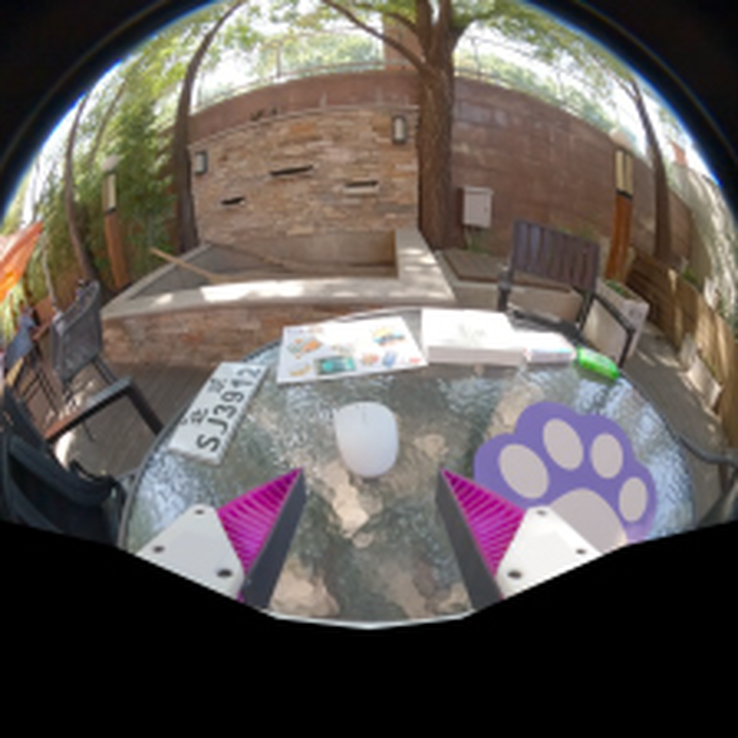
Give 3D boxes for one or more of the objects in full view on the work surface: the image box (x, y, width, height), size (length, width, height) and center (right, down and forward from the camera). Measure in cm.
- white computer mouse: [333, 402, 66, 76], [8.4, 5.6, 3.8], [-0.4, 6.8, 28.1] cm

